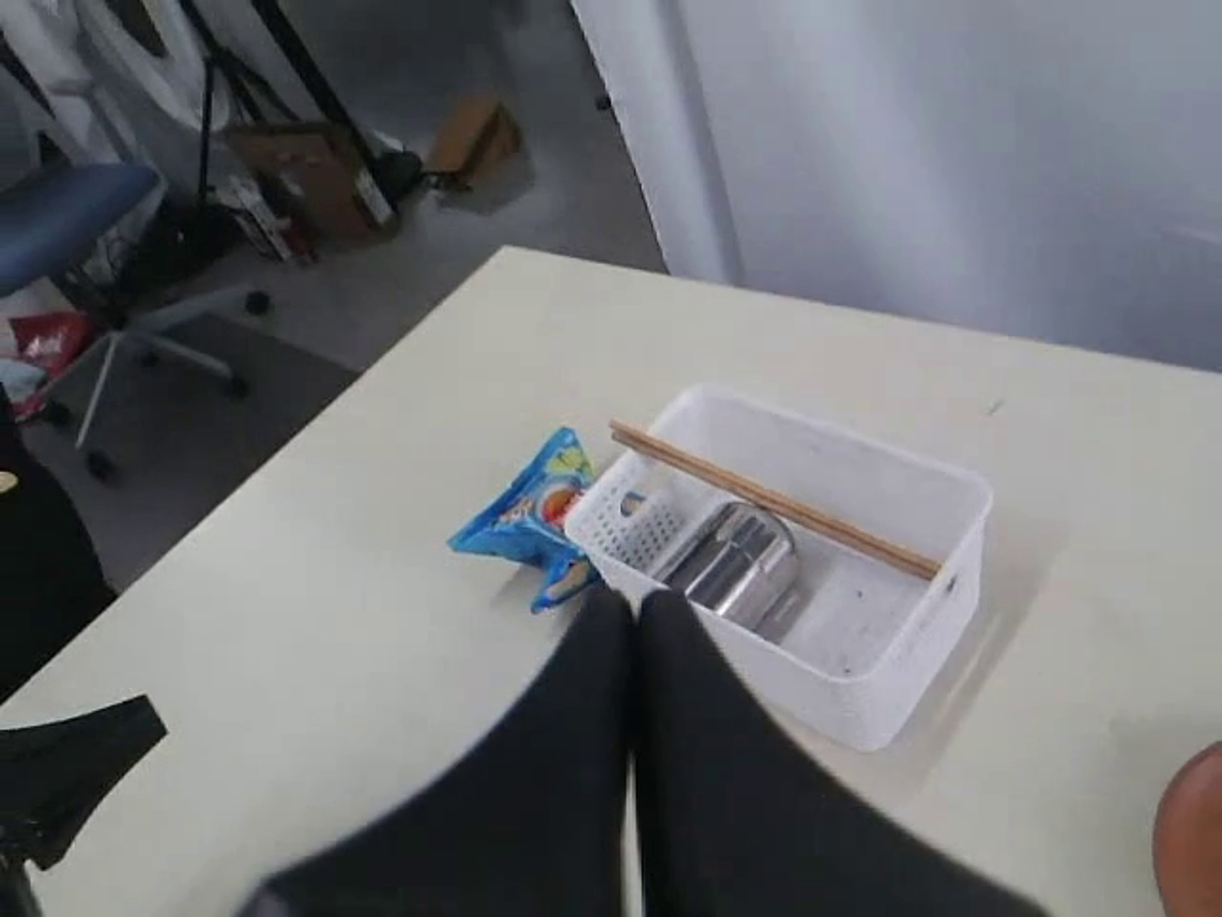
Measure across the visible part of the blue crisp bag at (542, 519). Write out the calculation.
Physical span ~ 8.7 cm
Edge pixels: (510, 487), (596, 573)
Span in the image = sqrt((596 - 510)**2 + (573 - 487)**2) = 122 px
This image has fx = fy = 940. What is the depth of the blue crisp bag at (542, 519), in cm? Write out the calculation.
Distance from the camera = focal length * physical span / span in the image = 940 * 8.7 / 122 = 67.0 cm
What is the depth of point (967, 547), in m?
0.489
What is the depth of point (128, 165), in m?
2.476
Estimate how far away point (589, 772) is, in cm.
7.4
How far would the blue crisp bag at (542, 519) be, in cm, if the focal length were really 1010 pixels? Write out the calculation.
Distance from the camera = focal length * physical span / span in the image = 1010 * 8.7 / 122 = 72.0 cm
